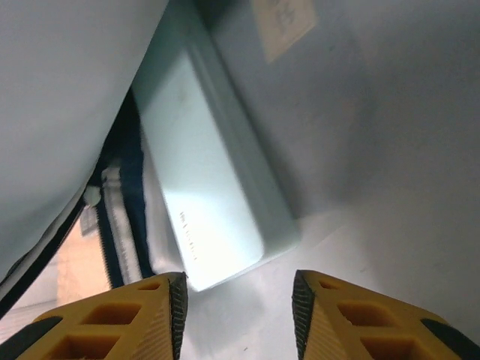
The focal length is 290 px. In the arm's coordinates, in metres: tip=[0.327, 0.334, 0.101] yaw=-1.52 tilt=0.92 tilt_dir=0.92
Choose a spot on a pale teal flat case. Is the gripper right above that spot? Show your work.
Pale teal flat case: pixel (205, 172)
Spot straight below the gripper: (284, 278)
Gap right in the image ≈ -0.043 m
Gap up in the image ≈ 0.042 m
Image right, in the arm's axes = (cos(yaw), sin(yaw)) = (cos(-1.52), sin(-1.52)) = (0.051, -0.999)
Image up, in the arm's axes = (-sin(yaw), cos(yaw)) = (0.999, 0.051)
Move = gap right × image right + gap up × image up = -0.043 × (0.051, -0.999) + 0.042 × (0.999, 0.051) = (0.040, 0.045) m
New position = tip + move = (0.327, 0.334) + (0.040, 0.045) = (0.367, 0.379) m
Distance to move = √(0.040² + 0.045²) = 0.060 m
Lined up (within 0.02 m)? 0.060 ≥ 0.02, so no
